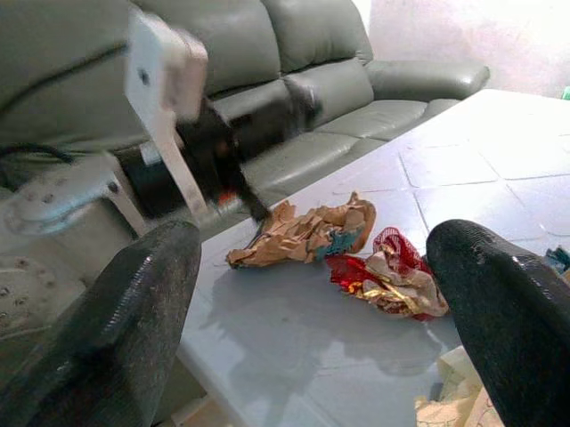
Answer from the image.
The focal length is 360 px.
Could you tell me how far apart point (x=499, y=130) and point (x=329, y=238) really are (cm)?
Somewhere around 46.9 centimetres.

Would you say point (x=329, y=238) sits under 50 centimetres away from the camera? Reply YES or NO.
YES

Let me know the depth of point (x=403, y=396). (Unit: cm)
I'd say 22.1 centimetres.

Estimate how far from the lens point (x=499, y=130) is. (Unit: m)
Approximately 0.599 metres.

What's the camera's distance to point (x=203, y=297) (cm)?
It's roughly 30.2 centimetres from the lens.

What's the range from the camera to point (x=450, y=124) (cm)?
I'd estimate 63.0 centimetres.

